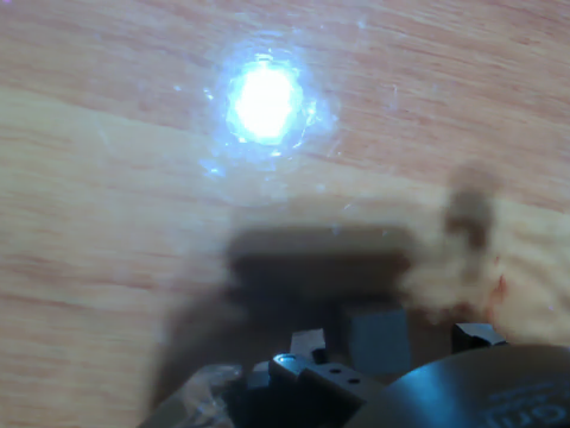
### In this picture, how far from the camera is the point at (38,262)?
a: 54.1 centimeters
b: 105.5 centimeters
c: 27.8 centimeters
c

### In three-dimensional space, how far apart are the point at (165,274) and the point at (18,209)?
a: 8.0 centimeters
b: 11.8 centimeters
a

### What is the depth value of the point at (30,112)?
a: 27.2 centimeters
b: 45.5 centimeters
c: 16.2 centimeters
d: 76.2 centimeters
a

### Tell me how far into the scene the point at (165,274) sits, measured from the camera.
a: 48.3 centimeters
b: 28.2 centimeters
b

### Give the depth of the point at (310,322) relative to the camera.
a: 28.8 centimeters
b: 16.6 centimeters
a

### Distance from camera to the point at (274,102): does it exceed 70 centimeters?
a: No
b: Yes
a

